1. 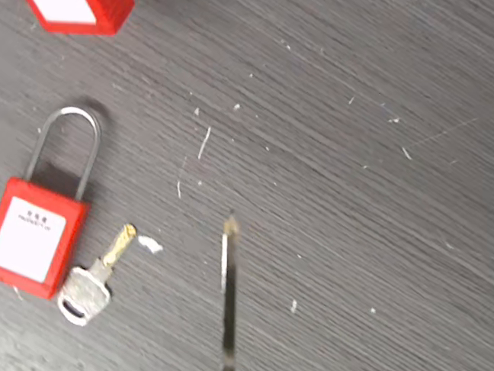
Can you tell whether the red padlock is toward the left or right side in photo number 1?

left

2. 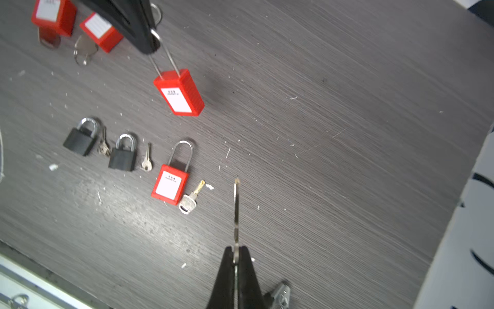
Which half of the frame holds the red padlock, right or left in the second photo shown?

left

